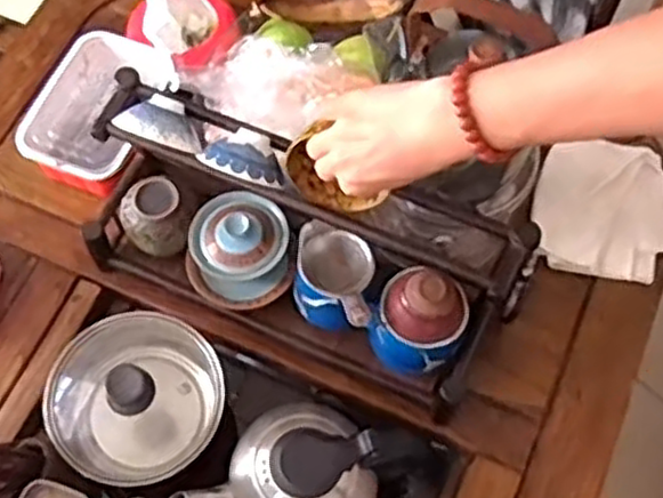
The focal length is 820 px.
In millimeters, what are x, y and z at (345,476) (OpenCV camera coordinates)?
(11, 194, 693)

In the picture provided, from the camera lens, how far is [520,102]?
0.498 metres

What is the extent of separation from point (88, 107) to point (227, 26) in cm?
20.9

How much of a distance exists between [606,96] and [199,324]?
0.504 meters

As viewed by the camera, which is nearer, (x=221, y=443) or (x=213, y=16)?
(x=221, y=443)

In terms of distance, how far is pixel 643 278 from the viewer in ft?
2.919

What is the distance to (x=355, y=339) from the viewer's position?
0.814 metres

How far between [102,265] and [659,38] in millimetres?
591

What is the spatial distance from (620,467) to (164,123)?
120.3 centimetres

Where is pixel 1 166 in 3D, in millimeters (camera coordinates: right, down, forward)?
(-381, -96, 918)

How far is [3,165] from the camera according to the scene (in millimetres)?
919

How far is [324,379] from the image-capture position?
823 millimetres

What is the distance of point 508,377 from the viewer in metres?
0.826

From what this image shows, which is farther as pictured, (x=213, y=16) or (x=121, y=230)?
(x=213, y=16)

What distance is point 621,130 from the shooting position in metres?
0.474

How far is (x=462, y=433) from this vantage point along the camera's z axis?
0.800 meters

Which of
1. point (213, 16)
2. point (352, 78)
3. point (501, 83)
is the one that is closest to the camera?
point (501, 83)

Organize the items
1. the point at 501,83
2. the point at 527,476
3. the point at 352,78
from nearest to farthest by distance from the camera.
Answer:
1. the point at 501,83
2. the point at 527,476
3. the point at 352,78

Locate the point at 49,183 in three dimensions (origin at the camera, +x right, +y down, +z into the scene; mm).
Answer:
(-323, -76, 914)

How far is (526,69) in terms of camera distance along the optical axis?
0.494m

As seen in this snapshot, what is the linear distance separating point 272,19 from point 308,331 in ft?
1.232

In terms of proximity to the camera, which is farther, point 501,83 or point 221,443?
point 221,443

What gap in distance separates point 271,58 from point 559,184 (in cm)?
34.0
